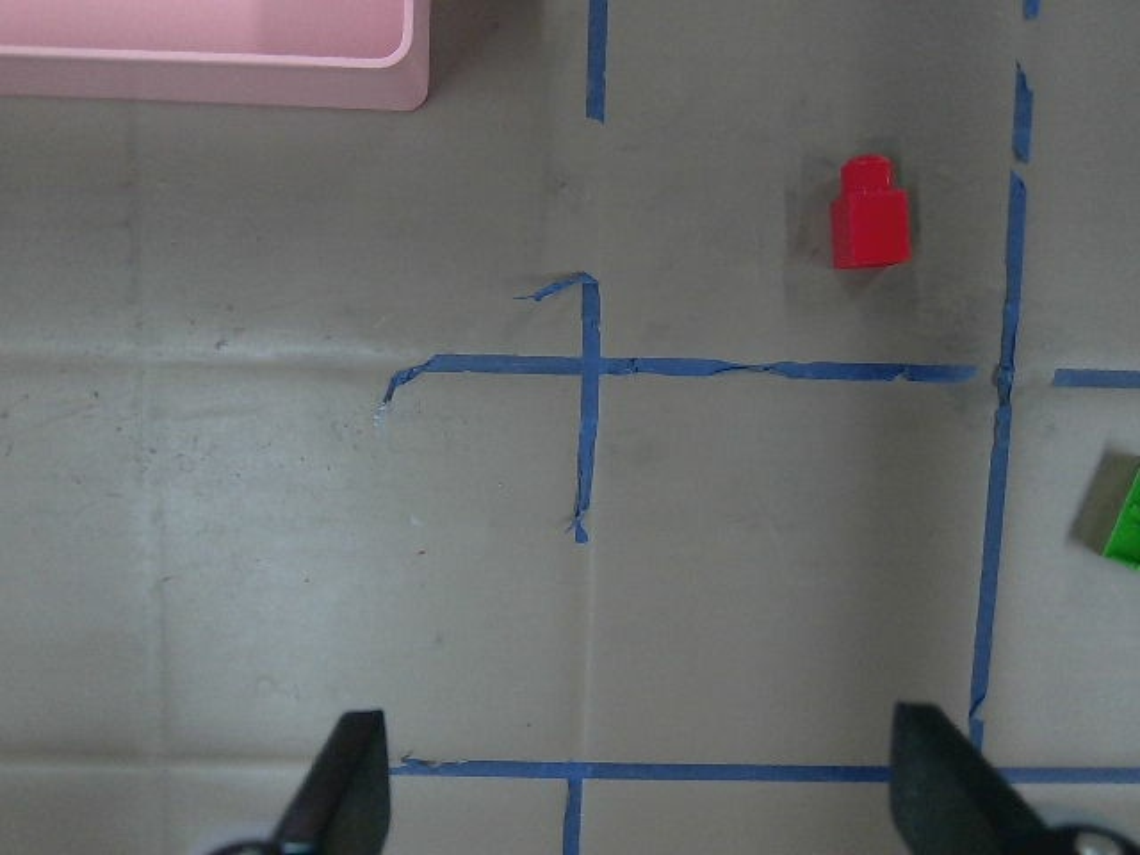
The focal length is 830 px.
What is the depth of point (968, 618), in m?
0.491
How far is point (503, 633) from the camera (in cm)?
48.6
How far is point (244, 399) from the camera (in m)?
0.468
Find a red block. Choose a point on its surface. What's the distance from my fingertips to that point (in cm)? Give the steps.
Where the fingertips would meet: pixel (634, 725), depth ≈ 16.0 cm
Red block: pixel (868, 212), depth ≈ 43.4 cm
Forward = object depth − fingertip depth = 43.4 − 16.0 = 27.4 cm
Right of the fingertips ≈ 14.3 cm
Down from the fingertips ≈ -17.0 cm
Distance = √(forward² + right² + down²) = √(27.4² + 14.3² + (-17.0)²) = 35.3 cm
